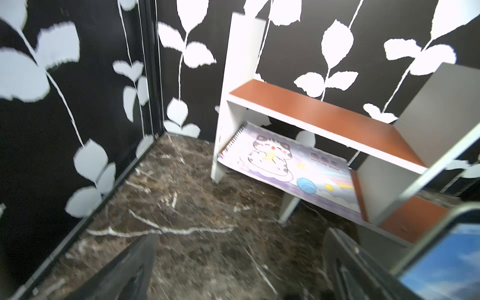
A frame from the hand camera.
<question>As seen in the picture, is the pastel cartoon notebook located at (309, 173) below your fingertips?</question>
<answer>No</answer>
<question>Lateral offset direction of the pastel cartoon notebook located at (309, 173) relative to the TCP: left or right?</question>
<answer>Right</answer>
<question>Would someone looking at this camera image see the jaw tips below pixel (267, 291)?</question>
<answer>No</answer>
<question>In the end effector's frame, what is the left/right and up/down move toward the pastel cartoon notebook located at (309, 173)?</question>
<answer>158 millimetres right / 126 millimetres down</answer>
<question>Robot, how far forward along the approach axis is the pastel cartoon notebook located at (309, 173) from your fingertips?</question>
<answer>236 millimetres</answer>
